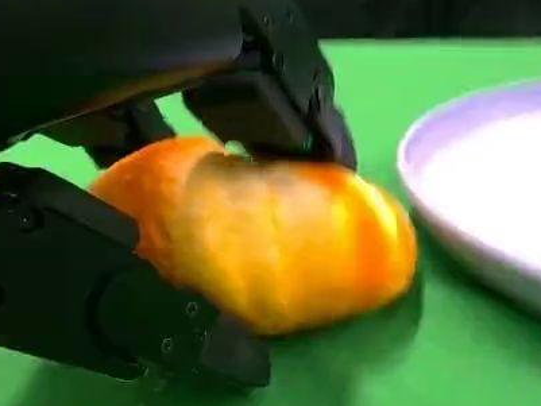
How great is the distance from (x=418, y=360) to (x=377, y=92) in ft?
0.843

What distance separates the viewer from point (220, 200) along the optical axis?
12.6 centimetres

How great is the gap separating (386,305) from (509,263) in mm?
37

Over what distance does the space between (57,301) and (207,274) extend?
4.1 centimetres

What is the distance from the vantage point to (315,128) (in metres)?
0.132

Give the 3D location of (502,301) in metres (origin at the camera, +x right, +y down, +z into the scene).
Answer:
(0.068, 0.029, 0.157)

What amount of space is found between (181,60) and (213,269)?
0.188 feet

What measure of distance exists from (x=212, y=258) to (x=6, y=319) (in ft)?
0.162

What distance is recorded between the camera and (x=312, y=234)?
129 millimetres

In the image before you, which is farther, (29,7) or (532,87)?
(532,87)

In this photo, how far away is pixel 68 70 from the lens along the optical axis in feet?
0.216

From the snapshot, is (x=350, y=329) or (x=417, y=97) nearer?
(x=350, y=329)

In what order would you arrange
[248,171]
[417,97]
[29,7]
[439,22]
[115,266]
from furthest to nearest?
1. [439,22]
2. [417,97]
3. [248,171]
4. [115,266]
5. [29,7]

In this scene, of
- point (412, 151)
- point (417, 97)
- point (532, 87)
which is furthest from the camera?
point (417, 97)

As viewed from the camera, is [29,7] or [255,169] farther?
[255,169]

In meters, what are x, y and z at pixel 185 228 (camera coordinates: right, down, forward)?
(-0.020, 0.006, 0.122)

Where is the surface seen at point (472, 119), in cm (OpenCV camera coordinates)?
(9.4, -3.9, 25.1)

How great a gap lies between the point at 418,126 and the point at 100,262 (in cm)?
16.6

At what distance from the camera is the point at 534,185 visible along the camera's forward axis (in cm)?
21.4

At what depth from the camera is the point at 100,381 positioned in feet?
0.472

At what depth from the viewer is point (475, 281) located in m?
0.167

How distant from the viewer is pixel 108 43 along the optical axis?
0.069m

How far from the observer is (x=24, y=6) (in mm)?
61
